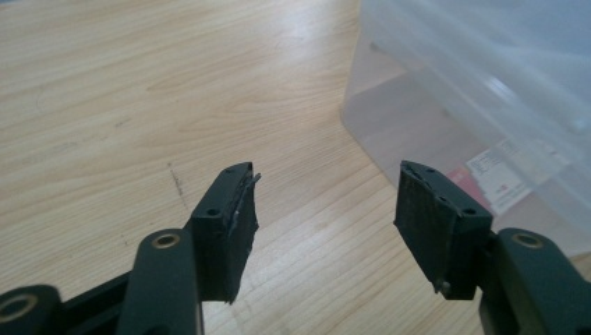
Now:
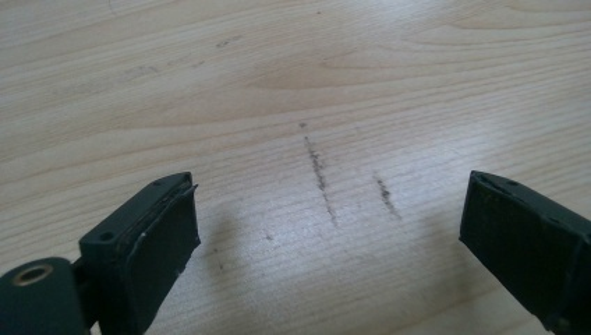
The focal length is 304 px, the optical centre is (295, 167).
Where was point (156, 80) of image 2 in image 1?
[77, 150]
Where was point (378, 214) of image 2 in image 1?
hidden
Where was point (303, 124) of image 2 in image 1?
[169, 164]
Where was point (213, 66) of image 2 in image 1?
[114, 138]
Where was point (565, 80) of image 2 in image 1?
[305, 124]
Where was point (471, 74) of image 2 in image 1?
[260, 126]
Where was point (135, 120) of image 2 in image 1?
[65, 175]
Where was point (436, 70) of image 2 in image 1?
[242, 126]
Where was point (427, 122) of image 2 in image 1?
[237, 153]
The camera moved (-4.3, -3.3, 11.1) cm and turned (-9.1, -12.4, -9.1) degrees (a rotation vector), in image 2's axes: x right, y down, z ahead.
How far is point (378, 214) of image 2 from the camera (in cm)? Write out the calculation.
In image 1: hidden, so can't triangulate
Depth ≈ 10.9 cm
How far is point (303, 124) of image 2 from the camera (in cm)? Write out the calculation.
In image 1: (169, 164)
Lens distortion: small
Corrected for the turn = (169, 164) rotated by (9.1, 12.4, 9.1) degrees = (245, 103)
Shift in x = 245 - 303 = -58 px
Pixels from centre = 245 - 295 = -50 px
Depth = (focal length * move right - pixels from centre * move ahead) / shift = (304 * (-4.3) - (-50) * 11.1) / (-58) = (-1307.2 - (-555)) / (-58) = -752.2 / (-58) = 13.0 cm
